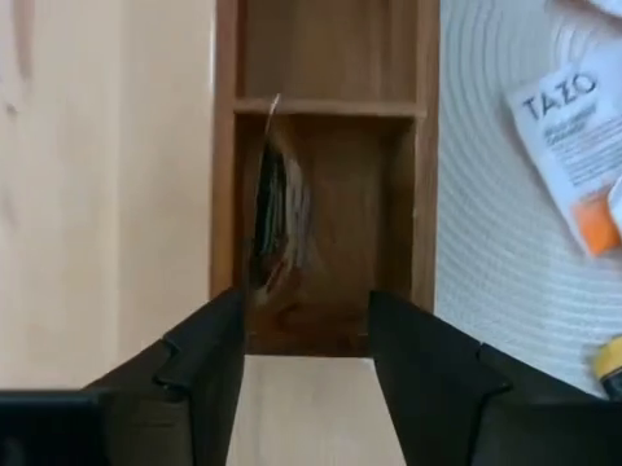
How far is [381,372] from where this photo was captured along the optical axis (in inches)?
3.90

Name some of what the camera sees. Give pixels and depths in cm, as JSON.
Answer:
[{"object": "packet", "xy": [277, 223], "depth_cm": 16.3}]

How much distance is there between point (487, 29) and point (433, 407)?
188 millimetres

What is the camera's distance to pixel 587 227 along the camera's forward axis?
19.6cm

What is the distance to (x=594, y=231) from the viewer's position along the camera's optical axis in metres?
0.195

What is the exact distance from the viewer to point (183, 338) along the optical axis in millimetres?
72

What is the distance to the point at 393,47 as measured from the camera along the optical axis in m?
0.179

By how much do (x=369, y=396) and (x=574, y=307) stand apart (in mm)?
102

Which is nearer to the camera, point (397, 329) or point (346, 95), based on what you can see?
point (397, 329)

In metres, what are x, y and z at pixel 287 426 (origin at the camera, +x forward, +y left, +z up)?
(0.193, 0.011, -0.090)

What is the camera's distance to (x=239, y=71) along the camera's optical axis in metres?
0.158

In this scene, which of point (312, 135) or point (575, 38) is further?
point (575, 38)

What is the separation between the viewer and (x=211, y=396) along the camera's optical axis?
6.7 centimetres

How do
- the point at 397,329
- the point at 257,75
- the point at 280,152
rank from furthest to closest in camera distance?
1. the point at 257,75
2. the point at 280,152
3. the point at 397,329

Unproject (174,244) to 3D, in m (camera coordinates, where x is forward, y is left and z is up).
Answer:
(0.193, 0.065, -0.005)

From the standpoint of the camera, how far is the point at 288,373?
0.638ft

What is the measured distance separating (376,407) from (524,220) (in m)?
0.109

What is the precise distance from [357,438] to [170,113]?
0.576 ft
